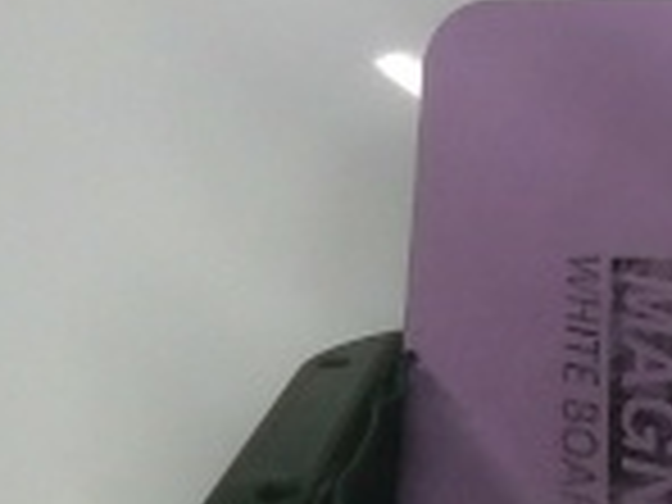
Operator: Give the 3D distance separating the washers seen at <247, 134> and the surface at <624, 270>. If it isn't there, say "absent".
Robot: absent
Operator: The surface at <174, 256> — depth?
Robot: Approx. 14.4 cm
